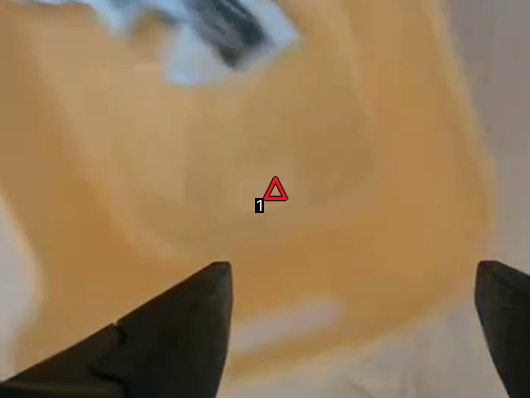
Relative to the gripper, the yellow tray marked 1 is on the left.
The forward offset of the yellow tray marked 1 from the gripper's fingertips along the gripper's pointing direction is 3 inches.
